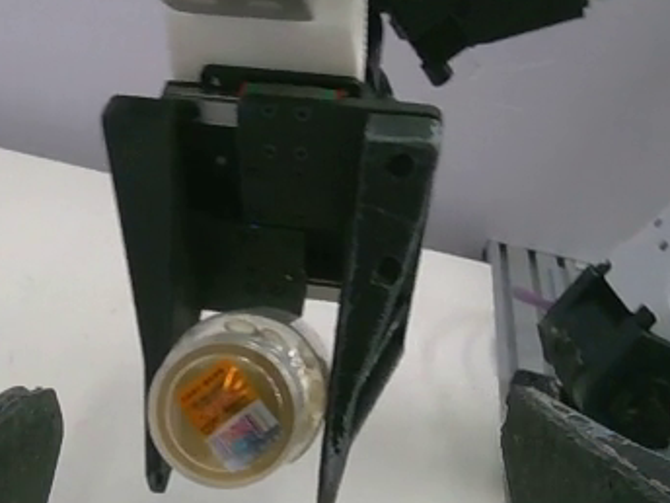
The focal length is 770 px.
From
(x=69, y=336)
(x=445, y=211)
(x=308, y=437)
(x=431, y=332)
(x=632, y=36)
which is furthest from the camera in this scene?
(x=445, y=211)

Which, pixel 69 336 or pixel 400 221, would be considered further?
pixel 69 336

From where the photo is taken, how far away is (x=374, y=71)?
0.975 feet

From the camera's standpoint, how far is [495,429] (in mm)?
552

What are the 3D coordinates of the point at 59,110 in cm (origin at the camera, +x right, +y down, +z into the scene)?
(-27.7, -14.2, 76.1)

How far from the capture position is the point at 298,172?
24.4cm

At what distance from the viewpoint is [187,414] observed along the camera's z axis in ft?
0.624

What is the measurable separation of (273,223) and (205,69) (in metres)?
0.054

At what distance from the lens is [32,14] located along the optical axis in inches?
28.29

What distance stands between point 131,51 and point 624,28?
0.438m

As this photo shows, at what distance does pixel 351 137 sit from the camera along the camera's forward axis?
0.234 metres

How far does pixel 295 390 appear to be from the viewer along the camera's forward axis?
192 millimetres

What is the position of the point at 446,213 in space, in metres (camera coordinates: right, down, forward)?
(0.110, -0.037, 0.777)

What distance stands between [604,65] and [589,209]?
139mm

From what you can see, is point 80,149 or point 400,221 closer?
point 400,221

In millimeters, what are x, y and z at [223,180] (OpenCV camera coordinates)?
(-38, -24, 256)

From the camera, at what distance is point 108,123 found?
22.5cm

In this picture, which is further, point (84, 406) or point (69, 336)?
point (69, 336)

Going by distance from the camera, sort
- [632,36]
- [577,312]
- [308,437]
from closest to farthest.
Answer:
[308,437]
[577,312]
[632,36]

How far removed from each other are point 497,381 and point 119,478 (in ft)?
0.994

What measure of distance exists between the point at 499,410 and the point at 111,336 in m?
0.293

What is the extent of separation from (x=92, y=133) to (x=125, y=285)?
23.7 cm

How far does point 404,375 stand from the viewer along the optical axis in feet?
1.906
